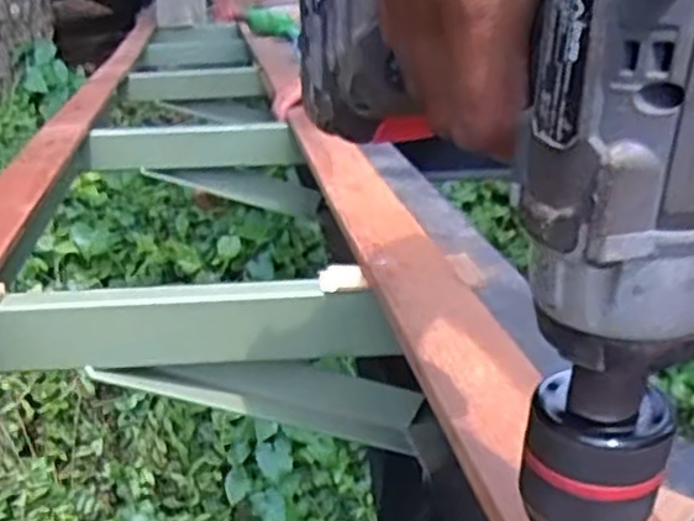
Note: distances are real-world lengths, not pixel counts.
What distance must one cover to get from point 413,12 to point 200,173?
3.257 ft

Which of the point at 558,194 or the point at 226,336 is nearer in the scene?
the point at 558,194

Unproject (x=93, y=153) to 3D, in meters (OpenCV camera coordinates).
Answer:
(-0.376, -0.157, 1.166)

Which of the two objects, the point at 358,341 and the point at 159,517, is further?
the point at 159,517

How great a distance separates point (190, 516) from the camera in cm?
219.7

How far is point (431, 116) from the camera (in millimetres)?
295

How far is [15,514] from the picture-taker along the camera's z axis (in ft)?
6.692

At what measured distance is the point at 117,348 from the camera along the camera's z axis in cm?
60.7

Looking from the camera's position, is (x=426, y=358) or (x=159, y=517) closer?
(x=426, y=358)

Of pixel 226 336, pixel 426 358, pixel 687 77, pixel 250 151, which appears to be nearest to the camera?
pixel 687 77

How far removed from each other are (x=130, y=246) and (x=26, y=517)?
825 millimetres

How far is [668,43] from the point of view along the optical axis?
0.198 m

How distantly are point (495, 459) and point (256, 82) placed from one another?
5.116 ft

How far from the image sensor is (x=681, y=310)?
22.2 centimetres

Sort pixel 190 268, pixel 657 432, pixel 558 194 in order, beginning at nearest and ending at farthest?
pixel 558 194
pixel 657 432
pixel 190 268

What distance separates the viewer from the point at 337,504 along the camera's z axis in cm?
219.4

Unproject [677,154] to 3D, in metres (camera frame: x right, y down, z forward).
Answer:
(0.074, -0.023, 0.203)

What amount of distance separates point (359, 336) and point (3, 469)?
1726mm

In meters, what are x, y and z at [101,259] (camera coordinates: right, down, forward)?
(-0.624, -0.003, 1.974)

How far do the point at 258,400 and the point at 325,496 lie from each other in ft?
5.303

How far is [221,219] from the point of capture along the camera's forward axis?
203.9 centimetres

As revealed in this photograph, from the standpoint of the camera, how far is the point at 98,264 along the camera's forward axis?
196.9cm
